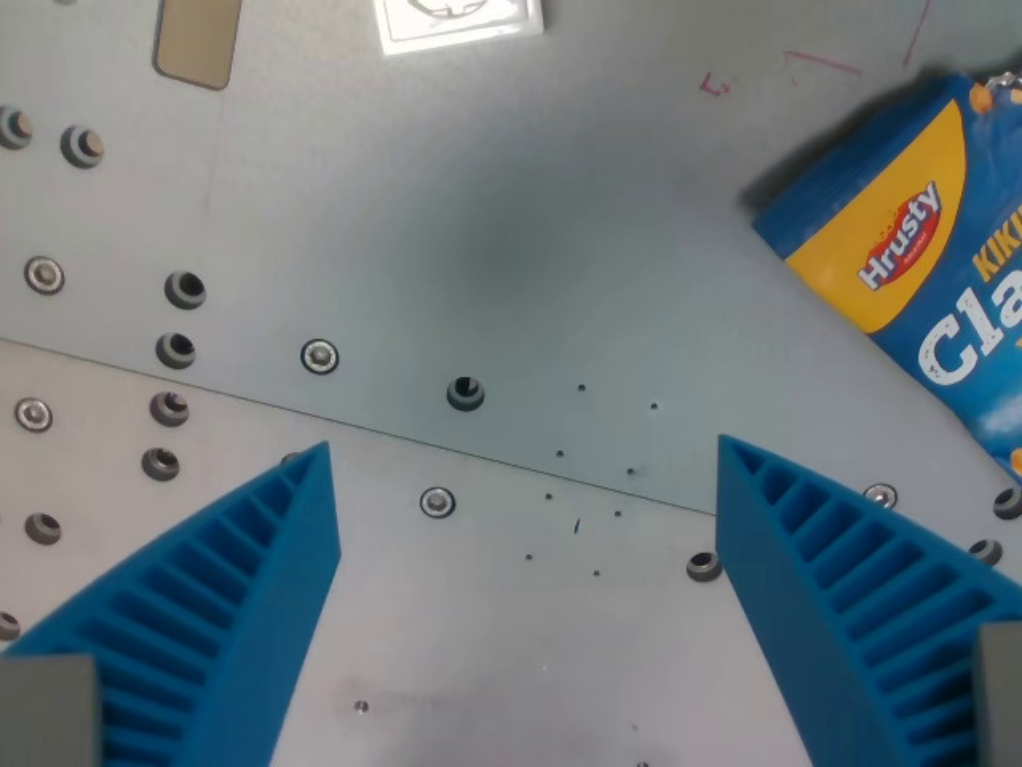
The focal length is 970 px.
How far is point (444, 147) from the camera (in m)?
0.46
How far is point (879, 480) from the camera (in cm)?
54.3
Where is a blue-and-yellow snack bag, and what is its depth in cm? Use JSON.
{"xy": [925, 264], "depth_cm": 45.5}
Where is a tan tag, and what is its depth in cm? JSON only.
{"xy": [195, 39], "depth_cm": 43.4}
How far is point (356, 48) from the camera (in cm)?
43.6
